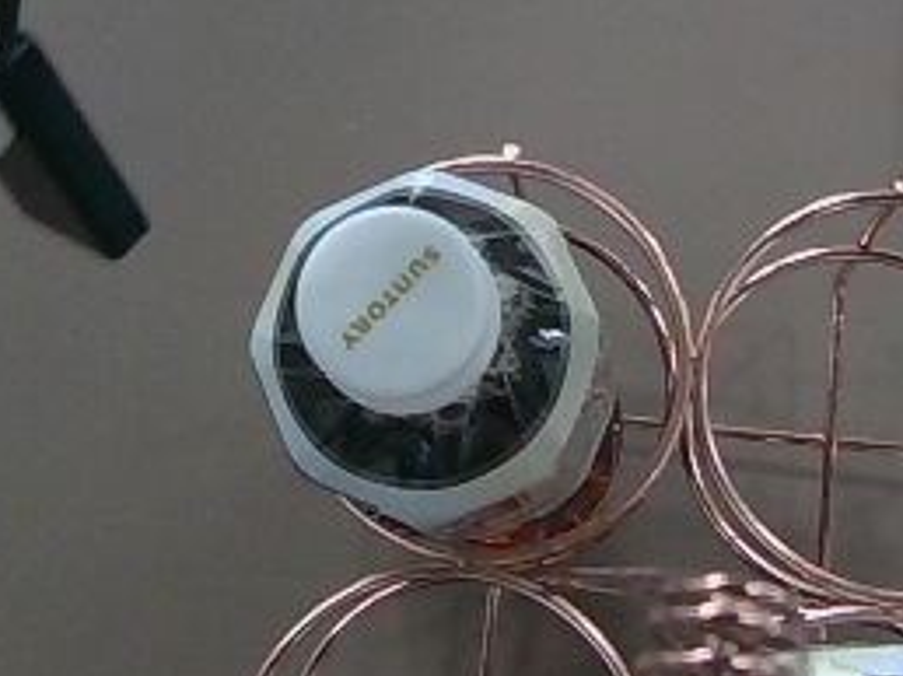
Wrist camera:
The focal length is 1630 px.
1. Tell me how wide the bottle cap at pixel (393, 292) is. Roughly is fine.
4 cm
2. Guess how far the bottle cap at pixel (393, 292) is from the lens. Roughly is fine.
28 cm
